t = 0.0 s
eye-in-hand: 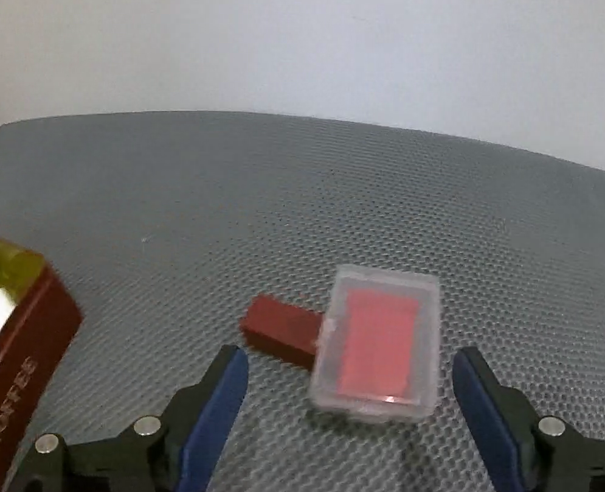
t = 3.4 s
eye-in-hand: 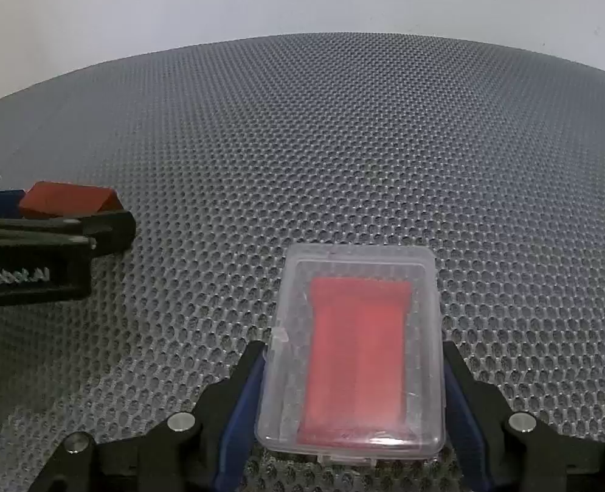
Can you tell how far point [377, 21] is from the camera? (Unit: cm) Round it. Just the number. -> 39
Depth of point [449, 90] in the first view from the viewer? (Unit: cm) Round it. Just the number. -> 32
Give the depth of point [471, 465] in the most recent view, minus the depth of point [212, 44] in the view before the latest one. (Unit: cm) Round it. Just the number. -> -27
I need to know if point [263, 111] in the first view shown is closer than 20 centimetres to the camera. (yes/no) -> no
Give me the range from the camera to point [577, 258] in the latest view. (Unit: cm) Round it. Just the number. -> 16
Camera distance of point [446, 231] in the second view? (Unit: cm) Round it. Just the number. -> 18
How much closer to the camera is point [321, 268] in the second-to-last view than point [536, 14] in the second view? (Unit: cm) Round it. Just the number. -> 11
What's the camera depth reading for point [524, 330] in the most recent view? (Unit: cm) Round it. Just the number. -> 14
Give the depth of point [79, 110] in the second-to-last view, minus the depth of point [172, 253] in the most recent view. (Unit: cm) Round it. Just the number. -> 22
